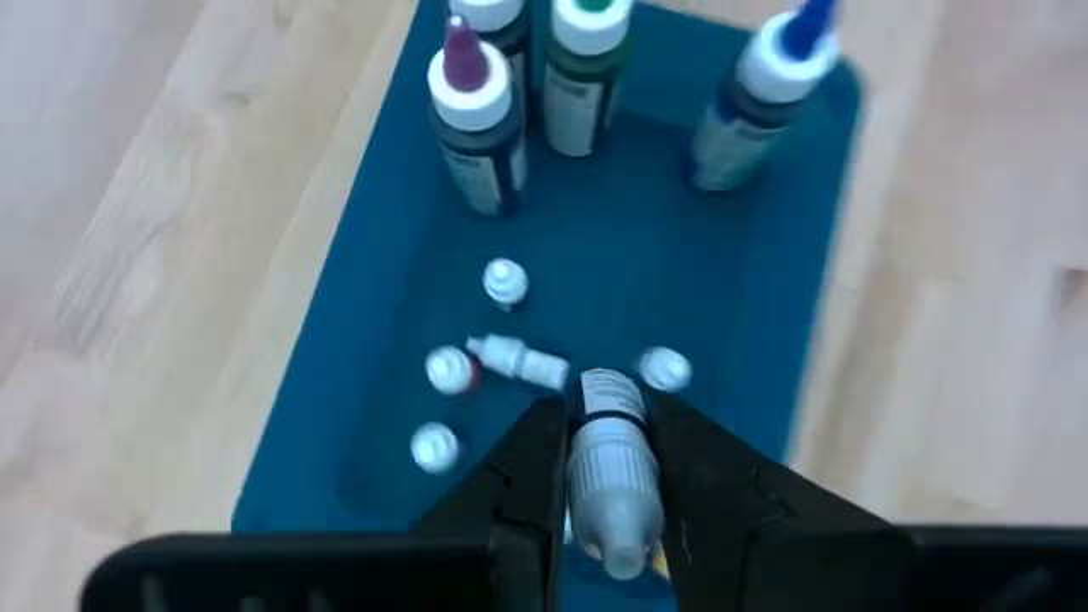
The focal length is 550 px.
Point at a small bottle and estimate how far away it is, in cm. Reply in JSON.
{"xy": [587, 45], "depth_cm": 20.3}
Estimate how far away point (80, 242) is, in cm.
26.8
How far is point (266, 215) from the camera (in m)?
0.273
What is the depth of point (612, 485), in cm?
7.8
